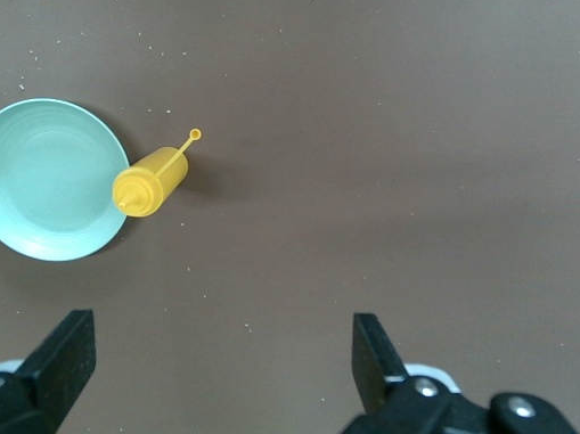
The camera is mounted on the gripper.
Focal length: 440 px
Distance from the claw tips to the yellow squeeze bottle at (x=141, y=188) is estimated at 24.7 centimeters.
